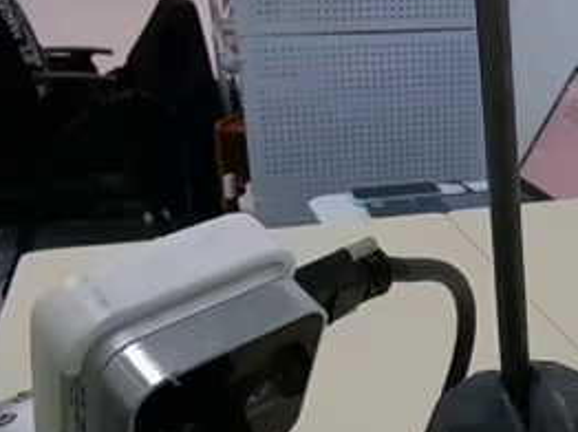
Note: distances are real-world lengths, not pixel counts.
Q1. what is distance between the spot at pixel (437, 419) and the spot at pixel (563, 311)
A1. about 55.2 cm

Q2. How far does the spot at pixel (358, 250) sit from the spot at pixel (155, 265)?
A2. about 4.8 cm

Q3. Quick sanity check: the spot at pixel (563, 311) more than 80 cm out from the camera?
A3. no

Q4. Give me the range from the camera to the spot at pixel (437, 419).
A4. about 7.9 cm

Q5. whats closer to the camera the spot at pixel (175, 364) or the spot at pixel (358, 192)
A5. the spot at pixel (175, 364)

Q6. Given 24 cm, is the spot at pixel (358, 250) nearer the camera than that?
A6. yes

